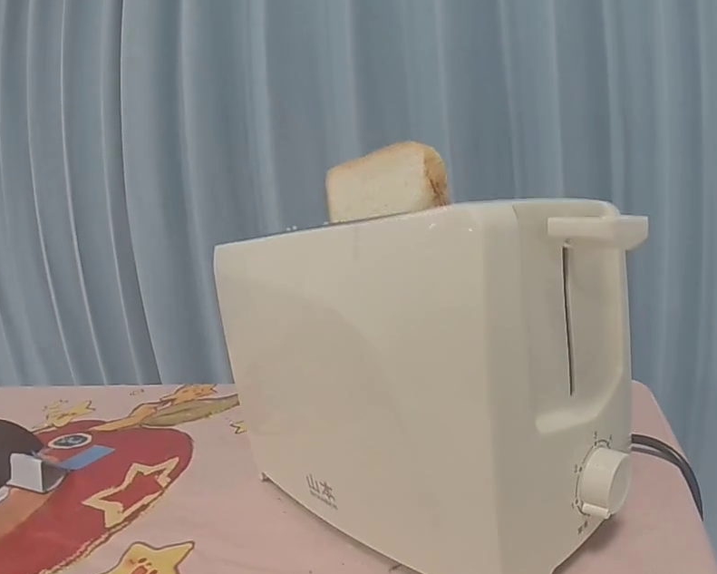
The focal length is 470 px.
Q1. Identify whichever of the surface at 257,378 and the surface at 586,402 lies farther from the camera. Answer in JSON.
A1. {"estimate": "surface at 257,378"}

Q2. At what distance from the camera does the surface at 596,274 appear? Report lengths in centimeters. Answer in JSON.
A2. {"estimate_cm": 18.8}

Q3. Work out how much farther the surface at 229,140 lies from the camera than the surface at 569,302 does. Report lengths in centimeters. Answer in JSON.
A3. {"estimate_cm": 92.2}

Q4. Range to the surface at 554,532? Report lengths in centimeters. Answer in JSON.
A4. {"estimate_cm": 16.0}

Q5. The surface at 677,14 is less than 40 centimetres from camera, true? Answer in JSON.
A5. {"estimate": false}

Q6. I need the actual distance from the surface at 229,140 to the surface at 554,532, not the on-screen one. Report lengths in centimeters. Answer in JSON.
A6. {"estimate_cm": 109.6}

Q7. Judging from the image, how far is the surface at 586,402 from the surface at 677,14? Report lengths in centimeters. Answer in JSON.
A7. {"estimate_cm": 79.1}

